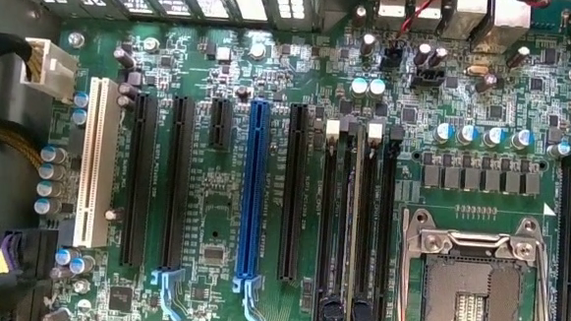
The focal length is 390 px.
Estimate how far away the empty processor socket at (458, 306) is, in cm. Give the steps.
Real size ≈ 4.7 cm
Endpoints: (425, 304), (517, 311)
Size in the image = √((517 - 425)² + (311 - 304)²) = 92 px
Depth = focal length × real size / size in the image = 390 × 4.7 / 92 = 19.9 cm
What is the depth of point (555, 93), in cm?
20.4
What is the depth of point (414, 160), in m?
0.203
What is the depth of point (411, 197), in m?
0.202
